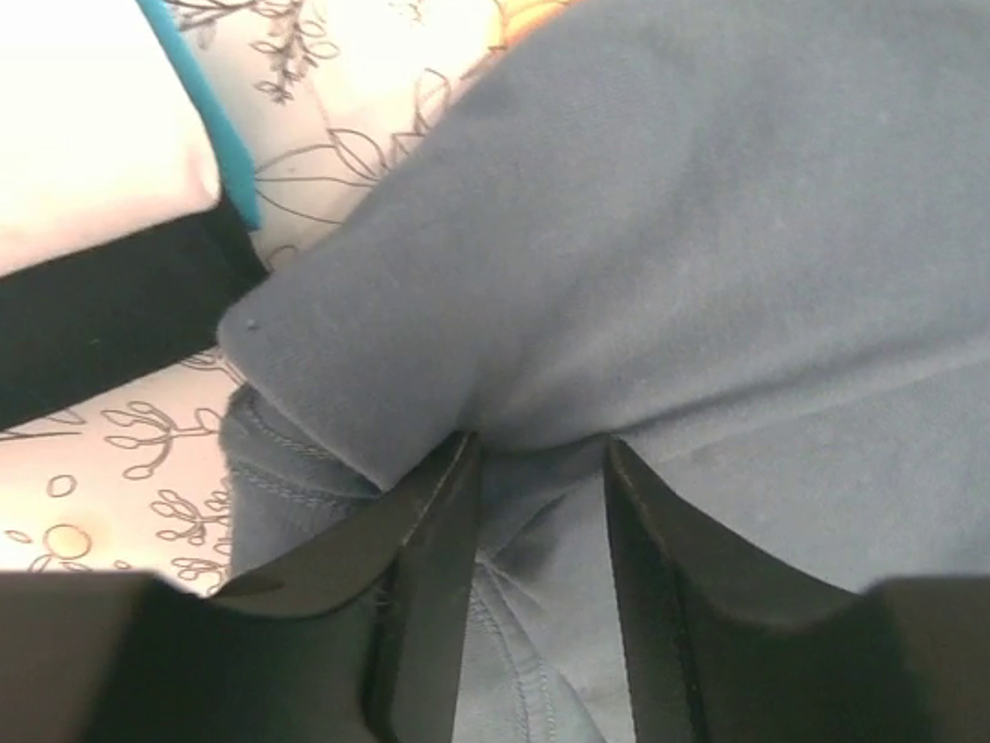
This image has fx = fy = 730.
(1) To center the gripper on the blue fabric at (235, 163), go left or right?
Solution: left
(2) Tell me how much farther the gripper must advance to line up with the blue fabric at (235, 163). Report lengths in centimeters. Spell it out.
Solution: two centimetres
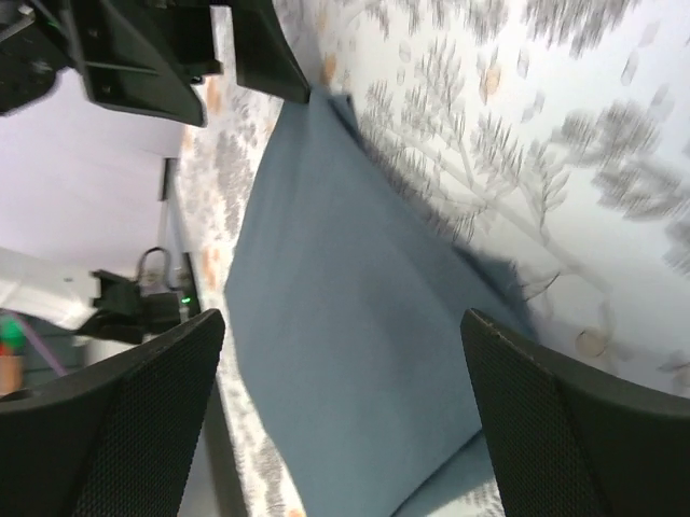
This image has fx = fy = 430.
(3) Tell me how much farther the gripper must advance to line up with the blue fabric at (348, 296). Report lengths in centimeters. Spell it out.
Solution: five centimetres
